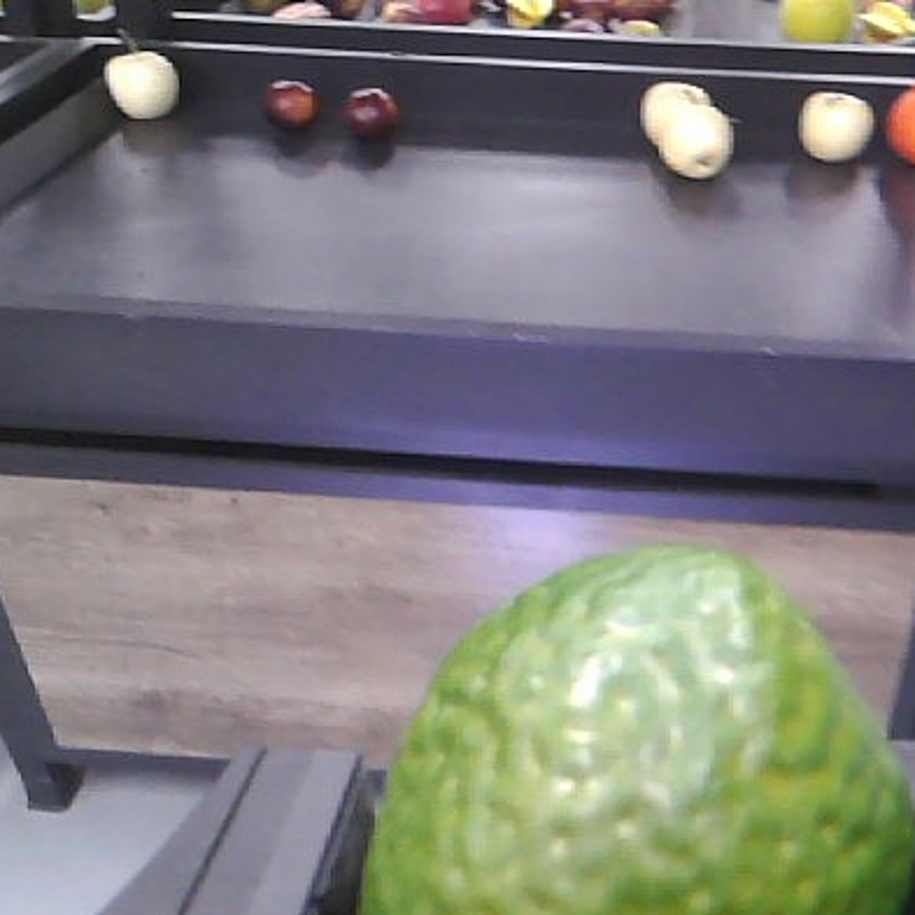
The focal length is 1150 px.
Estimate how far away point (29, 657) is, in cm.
127.0
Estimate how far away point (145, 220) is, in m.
1.214
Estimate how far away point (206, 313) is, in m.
0.911
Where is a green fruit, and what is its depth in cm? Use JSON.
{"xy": [639, 860], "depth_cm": 8.9}
